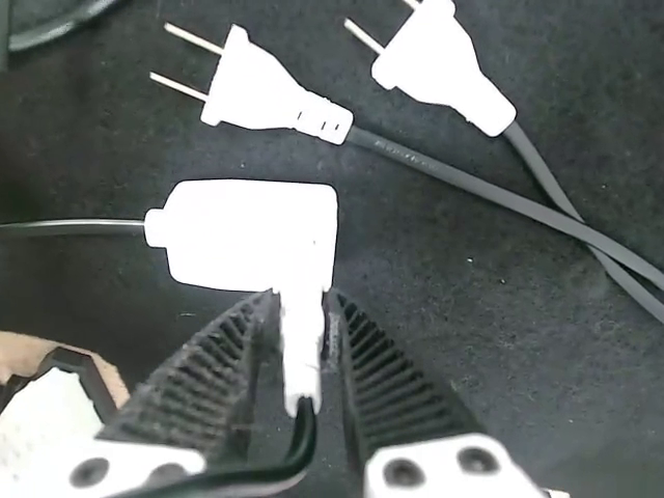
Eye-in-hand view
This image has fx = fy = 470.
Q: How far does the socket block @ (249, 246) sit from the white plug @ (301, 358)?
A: 3.8 centimetres.
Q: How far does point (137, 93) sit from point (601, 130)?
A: 13.4 centimetres.
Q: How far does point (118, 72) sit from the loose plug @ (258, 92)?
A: 4.0 centimetres.
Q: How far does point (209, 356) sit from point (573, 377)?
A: 15.3 centimetres.
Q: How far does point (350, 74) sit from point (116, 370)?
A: 14.8 centimetres.
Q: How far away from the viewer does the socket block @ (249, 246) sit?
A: 13.9 centimetres.
